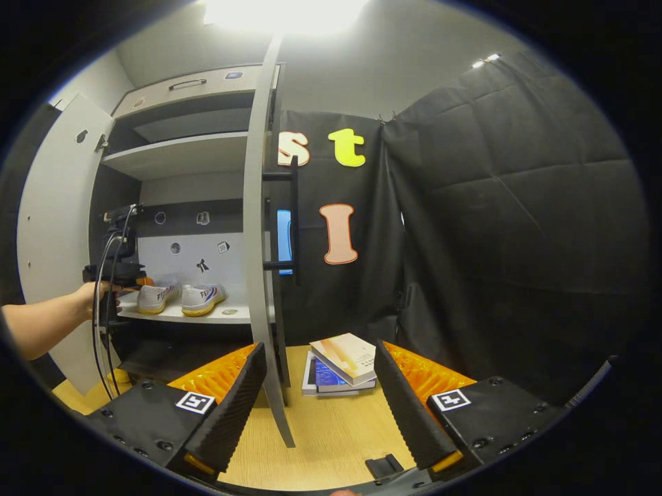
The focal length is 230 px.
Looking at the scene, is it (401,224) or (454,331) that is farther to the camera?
(401,224)

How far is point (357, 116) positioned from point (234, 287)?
3.978 ft

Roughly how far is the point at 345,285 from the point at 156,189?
36.47 inches

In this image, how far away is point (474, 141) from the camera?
0.555 metres

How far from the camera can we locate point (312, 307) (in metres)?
0.989

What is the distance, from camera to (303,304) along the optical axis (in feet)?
3.202

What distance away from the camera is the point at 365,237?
3.502 feet

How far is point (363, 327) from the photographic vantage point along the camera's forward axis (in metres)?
1.067

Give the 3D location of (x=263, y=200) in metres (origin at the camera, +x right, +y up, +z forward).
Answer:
(-0.058, 0.047, 0.181)

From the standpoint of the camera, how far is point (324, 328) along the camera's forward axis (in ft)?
3.300

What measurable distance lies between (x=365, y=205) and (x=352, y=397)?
0.925 meters

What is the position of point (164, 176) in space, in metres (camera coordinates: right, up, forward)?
(-0.560, 0.285, 0.557)

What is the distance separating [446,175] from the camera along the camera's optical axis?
2.353 ft

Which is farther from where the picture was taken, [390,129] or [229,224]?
[390,129]

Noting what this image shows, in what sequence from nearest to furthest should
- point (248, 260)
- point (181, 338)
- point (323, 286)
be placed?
point (248, 260), point (181, 338), point (323, 286)

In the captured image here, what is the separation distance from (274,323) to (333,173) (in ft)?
2.808

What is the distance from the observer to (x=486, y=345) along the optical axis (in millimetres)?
576

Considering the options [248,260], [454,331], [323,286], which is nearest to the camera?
[248,260]

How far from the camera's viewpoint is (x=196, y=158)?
490mm

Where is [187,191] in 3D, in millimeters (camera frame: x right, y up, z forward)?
(-475, 221, 608)

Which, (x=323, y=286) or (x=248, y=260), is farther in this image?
(x=323, y=286)

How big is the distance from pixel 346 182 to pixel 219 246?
68.7 cm

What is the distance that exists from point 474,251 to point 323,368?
651mm
